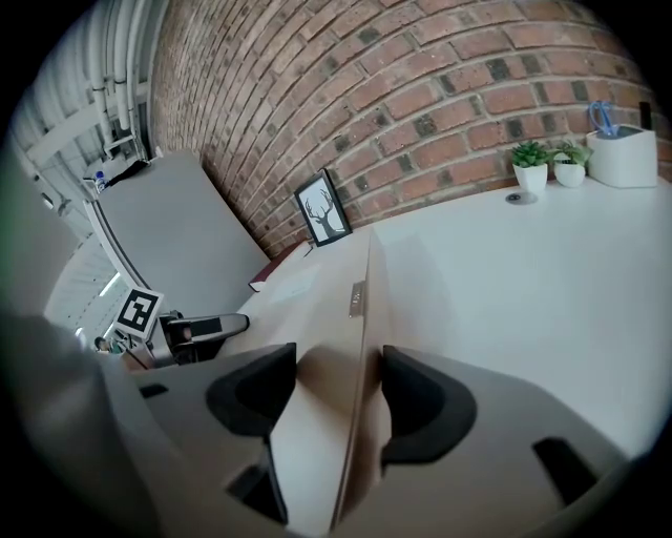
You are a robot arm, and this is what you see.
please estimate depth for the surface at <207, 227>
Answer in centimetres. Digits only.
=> 57.7
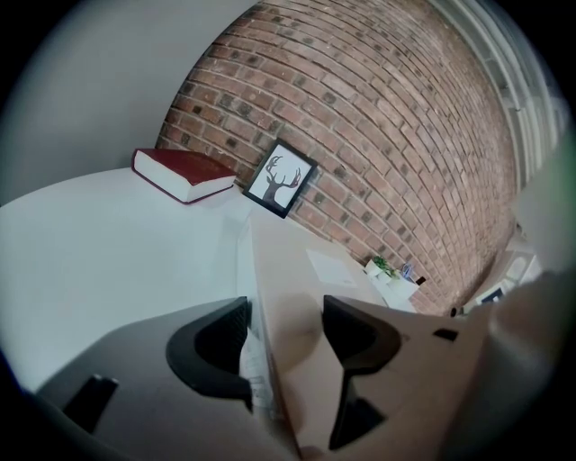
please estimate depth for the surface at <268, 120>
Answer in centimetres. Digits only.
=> 35.7
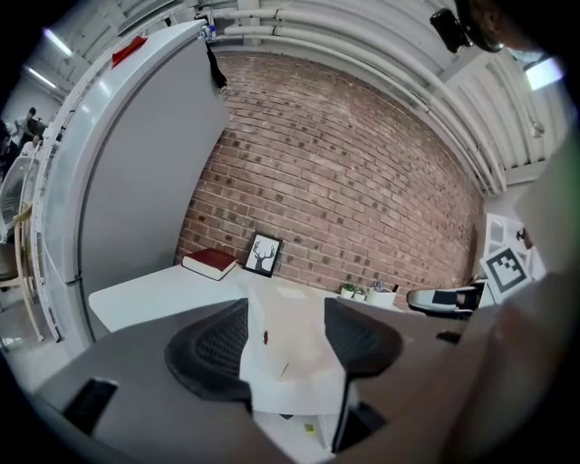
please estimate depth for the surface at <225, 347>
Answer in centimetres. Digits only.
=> 5.8
